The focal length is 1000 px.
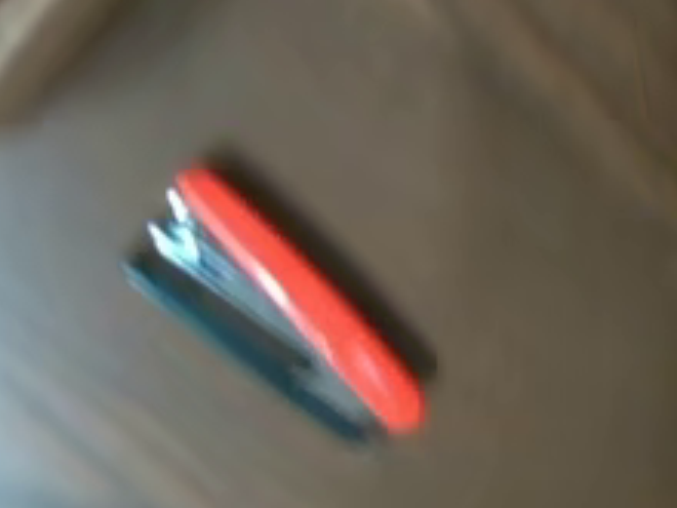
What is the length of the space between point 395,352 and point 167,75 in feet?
0.374

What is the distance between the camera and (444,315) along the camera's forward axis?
0.334 meters

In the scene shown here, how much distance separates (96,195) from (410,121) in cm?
10.0

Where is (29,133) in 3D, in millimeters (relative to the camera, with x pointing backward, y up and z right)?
(-302, 35, -90)

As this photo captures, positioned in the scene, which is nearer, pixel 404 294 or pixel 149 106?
pixel 149 106

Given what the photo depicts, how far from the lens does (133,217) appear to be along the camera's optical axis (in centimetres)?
31.1

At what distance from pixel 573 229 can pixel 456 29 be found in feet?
0.258

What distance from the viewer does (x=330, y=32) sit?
12.38 inches

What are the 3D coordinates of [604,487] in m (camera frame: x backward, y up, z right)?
(-0.355, -0.085, 0.097)

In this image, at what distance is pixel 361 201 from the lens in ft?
1.062

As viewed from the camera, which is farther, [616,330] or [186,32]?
[616,330]

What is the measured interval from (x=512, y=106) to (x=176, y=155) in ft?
0.359

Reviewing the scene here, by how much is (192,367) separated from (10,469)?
0.062 m

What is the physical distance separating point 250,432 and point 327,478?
3.1 centimetres

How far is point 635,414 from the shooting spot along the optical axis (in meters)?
0.353

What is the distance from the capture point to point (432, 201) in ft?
1.077

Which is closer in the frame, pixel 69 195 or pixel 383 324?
pixel 69 195

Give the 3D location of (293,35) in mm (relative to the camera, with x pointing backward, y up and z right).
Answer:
(-313, 67, -13)

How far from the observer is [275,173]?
31.7cm

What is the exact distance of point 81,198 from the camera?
30.8cm

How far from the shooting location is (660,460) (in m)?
0.357
